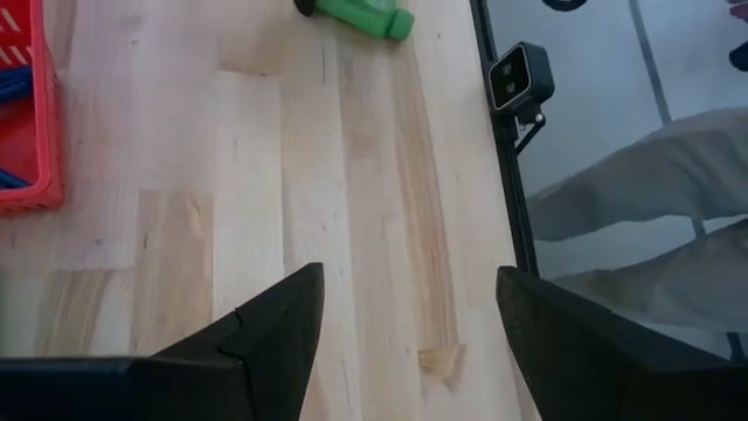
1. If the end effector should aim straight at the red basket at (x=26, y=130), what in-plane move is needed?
It needs 21.5 cm to the left and 2.7 cm up.
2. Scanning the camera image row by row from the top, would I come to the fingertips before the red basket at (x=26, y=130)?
No.
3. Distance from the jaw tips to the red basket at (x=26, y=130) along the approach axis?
Around 12.5 cm forward.
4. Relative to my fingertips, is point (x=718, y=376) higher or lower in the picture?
In the picture, point (x=718, y=376) appears lower than the fingertips.
